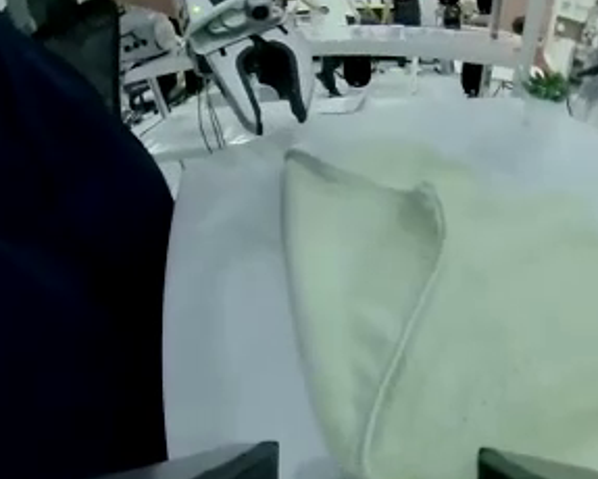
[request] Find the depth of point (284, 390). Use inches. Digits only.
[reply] 6.4
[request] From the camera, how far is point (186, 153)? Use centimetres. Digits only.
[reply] 155.2
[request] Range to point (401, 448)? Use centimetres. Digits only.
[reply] 12.5
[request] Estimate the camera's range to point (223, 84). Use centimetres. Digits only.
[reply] 32.1
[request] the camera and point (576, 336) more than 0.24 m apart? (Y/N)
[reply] N
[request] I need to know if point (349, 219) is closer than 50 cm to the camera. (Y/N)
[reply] Y
